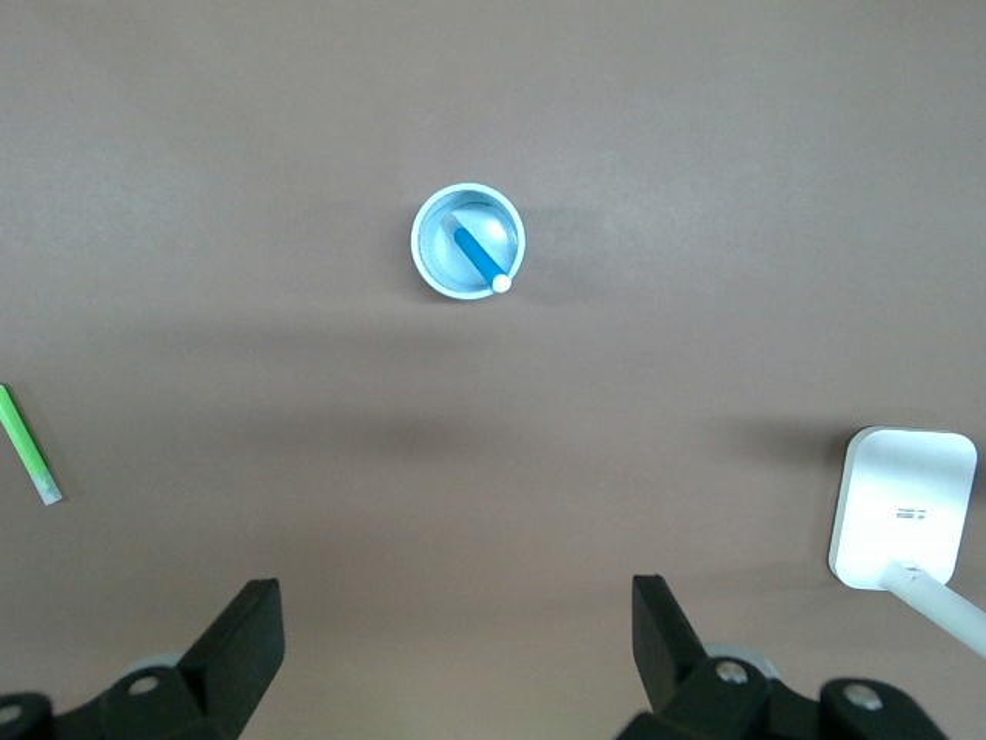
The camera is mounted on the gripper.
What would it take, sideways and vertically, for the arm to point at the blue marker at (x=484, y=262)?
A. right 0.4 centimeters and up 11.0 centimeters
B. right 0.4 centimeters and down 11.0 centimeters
A
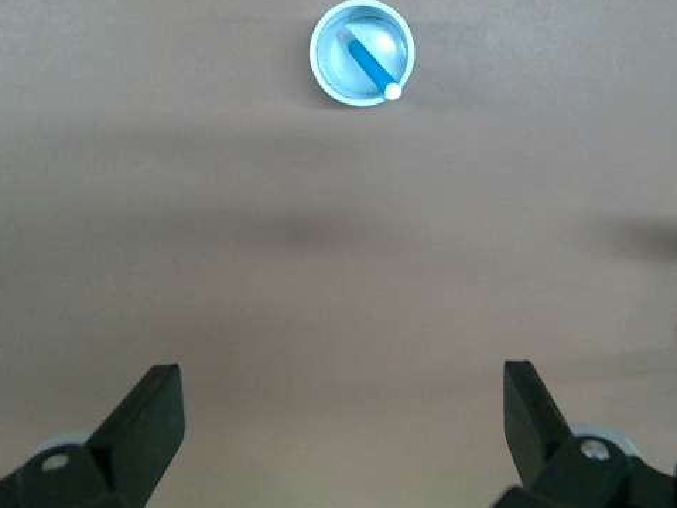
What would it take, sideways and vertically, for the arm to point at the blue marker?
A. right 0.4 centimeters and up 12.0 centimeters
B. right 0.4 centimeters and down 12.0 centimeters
A
